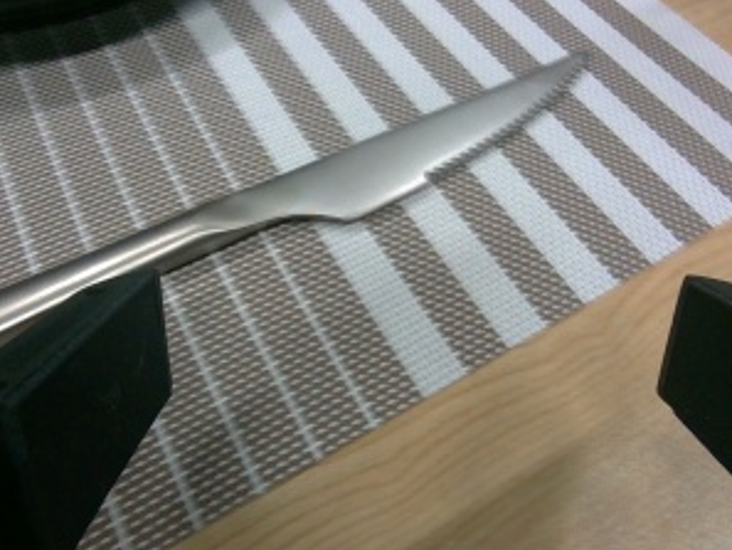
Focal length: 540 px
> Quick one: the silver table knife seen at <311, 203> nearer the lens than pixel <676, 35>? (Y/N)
Y
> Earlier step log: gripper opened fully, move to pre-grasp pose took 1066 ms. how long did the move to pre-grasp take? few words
1066 ms
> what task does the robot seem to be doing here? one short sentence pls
It seems to be handling tableware at a place setting, maybe picking up or placing the knife.
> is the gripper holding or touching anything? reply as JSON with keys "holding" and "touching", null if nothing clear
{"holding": null, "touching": null}
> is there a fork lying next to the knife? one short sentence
No, there's no fork visible next to the knife.
